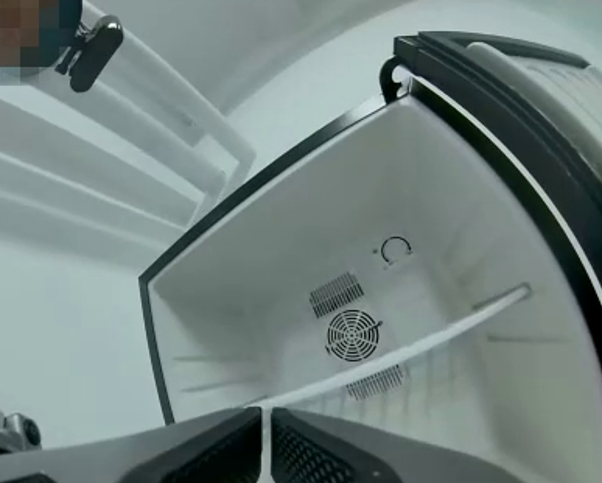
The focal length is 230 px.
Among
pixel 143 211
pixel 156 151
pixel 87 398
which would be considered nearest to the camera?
pixel 87 398

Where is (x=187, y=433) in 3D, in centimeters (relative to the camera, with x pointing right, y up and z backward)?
(-3.9, -6.5, -5.7)

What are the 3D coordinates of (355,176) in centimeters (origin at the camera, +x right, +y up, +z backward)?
(6.2, 7.4, -27.3)

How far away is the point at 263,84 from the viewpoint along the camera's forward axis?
133.8 centimetres

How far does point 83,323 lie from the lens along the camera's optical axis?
468mm

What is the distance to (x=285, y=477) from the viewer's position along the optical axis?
0.229ft

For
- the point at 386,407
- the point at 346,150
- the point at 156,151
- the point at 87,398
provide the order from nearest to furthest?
1. the point at 346,150
2. the point at 386,407
3. the point at 87,398
4. the point at 156,151

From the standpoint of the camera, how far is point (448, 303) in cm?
30.9

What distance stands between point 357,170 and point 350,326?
22.6 cm

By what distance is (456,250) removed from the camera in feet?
0.860

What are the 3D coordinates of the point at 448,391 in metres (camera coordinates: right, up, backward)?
(0.217, -0.198, -0.263)

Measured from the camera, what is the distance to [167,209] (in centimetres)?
109.6

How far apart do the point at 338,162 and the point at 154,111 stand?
1591 millimetres

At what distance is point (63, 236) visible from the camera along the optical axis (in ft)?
1.816

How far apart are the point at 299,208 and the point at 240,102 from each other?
4.688 ft

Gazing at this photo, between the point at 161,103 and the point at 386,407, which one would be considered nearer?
the point at 386,407

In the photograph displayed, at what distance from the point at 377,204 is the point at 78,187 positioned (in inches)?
41.15

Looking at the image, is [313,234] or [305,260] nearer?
[313,234]

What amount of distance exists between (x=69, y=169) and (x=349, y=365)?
3.783ft

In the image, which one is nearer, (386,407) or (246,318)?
(386,407)

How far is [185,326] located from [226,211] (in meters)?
0.170

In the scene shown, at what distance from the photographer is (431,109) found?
0.648 ft

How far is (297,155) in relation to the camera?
9.30 inches
